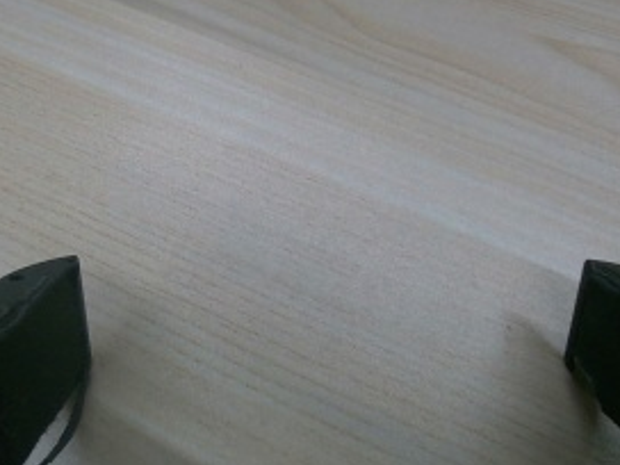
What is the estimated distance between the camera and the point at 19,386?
0.06m

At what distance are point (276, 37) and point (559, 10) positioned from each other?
0.08 meters

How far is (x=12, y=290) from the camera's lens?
0.215 feet

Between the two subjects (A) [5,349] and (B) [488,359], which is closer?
(A) [5,349]

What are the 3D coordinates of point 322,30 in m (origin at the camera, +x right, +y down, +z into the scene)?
(0.003, -0.057, 0.141)

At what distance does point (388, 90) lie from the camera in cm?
13.1

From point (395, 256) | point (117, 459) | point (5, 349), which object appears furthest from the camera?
point (395, 256)

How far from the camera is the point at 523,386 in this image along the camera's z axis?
96 mm

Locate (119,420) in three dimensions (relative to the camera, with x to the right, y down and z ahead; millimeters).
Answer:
(-36, 35, 90)

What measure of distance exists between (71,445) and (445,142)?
105 millimetres

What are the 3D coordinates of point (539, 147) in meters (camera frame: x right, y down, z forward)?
(0.056, -0.021, 0.124)

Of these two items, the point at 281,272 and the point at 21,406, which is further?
the point at 281,272

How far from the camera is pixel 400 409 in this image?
9.3cm

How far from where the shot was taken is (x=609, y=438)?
0.304ft

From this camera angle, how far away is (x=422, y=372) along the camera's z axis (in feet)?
0.32

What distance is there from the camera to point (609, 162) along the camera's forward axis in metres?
0.12

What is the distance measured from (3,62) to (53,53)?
0.044ft

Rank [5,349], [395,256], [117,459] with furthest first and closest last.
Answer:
1. [395,256]
2. [117,459]
3. [5,349]

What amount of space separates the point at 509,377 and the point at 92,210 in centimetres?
9.5

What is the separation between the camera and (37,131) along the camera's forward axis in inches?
4.73

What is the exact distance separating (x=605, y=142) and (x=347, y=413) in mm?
92

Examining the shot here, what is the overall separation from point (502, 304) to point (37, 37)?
13.9cm

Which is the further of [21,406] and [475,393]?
[475,393]
